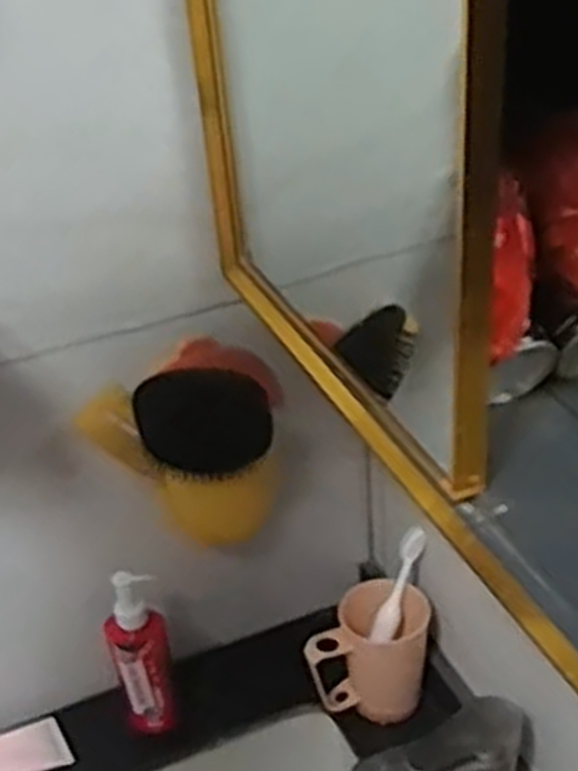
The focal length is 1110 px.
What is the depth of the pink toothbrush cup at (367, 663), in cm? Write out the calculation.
Opposite edges: (378, 578), (377, 725)
True span ≈ 13.4 cm
Span in pixels = sqrt((378 - 377)^2 + (725 - 578)^2) = 147 px
Depth = focal length * true span / span in pixels = 1110 * 13.4 / 147 = 101.2 cm
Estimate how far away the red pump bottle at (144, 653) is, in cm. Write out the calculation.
Opposite edges: (125, 572), (153, 735)
True span ≈ 14.8 cm
Span in pixels = sqrt((153 - 125)^2 + (735 - 572)^2) = 165 px
Depth = focal length * true span / span in pixels = 1110 * 14.8 / 165 = 99.6 cm
